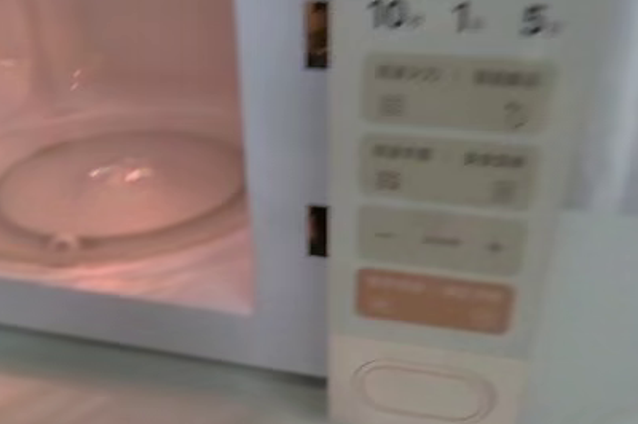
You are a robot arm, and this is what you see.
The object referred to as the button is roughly 59 millimetres long.
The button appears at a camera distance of 261 millimetres.
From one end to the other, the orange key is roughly 58 millimetres.
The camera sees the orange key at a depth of 238 millimetres.
